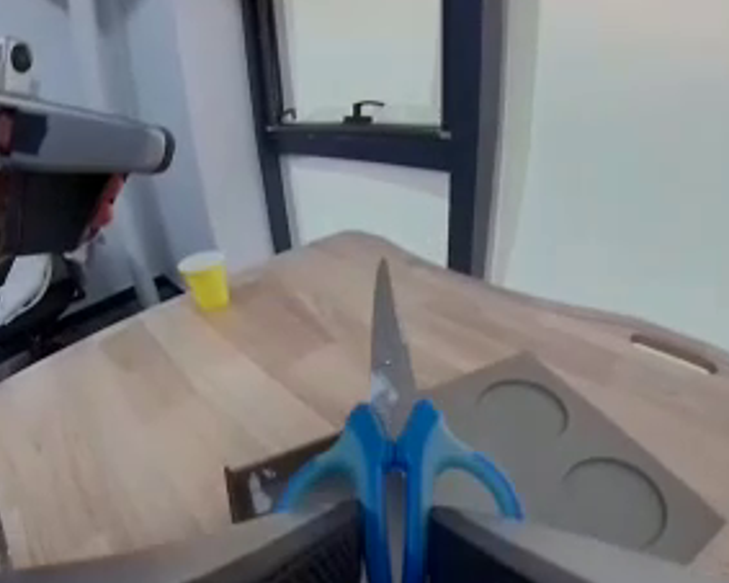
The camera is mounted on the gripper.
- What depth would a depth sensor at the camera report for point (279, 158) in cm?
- roughly 151.5 cm
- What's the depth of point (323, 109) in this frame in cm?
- roughly 131.8 cm
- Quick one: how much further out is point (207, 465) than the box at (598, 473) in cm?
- roughly 8.8 cm
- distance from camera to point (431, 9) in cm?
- roughly 86.8 cm
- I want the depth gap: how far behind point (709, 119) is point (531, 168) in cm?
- roughly 31.9 cm
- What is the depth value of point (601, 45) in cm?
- roughly 63.5 cm
